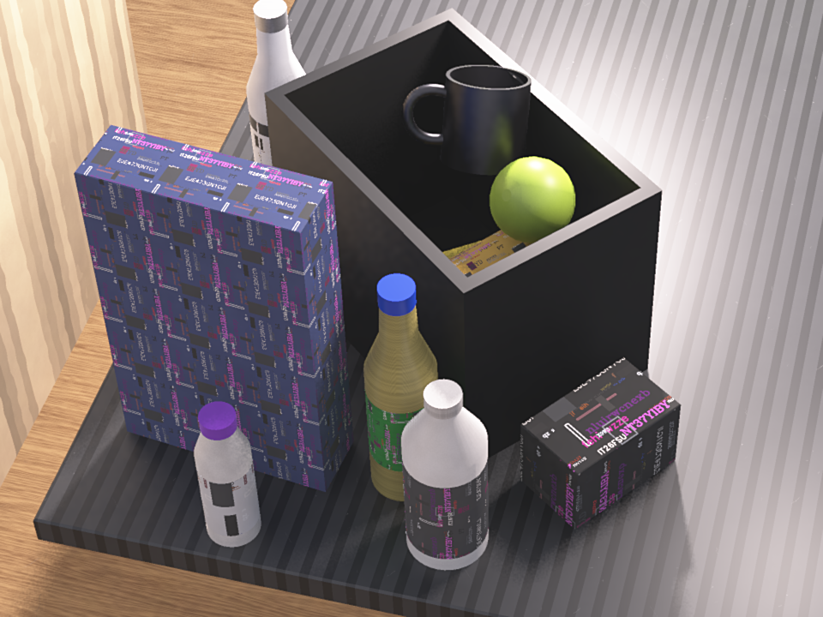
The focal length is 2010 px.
When you look at this photo, can you tell me which of the two, the box at (220, 298) or the point at (507, 43), is positioned farther away from the camera that took it? Format: JSON
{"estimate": "point at (507, 43)"}

If you measured straight from the point at (237, 50) to the bottle at (394, 380) with a ruler, what would you get, in metres? Format: JSON
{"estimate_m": 1.59}

depth of the bottle at (394, 380)
(in metres) Format: JSON
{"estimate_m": 1.61}

I wonder if the point at (104, 338) is further away from the camera than the point at (476, 85). Format: JSON
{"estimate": true}

distance from camera to the point at (237, 50), in metres? Format: JSON
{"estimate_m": 3.11}

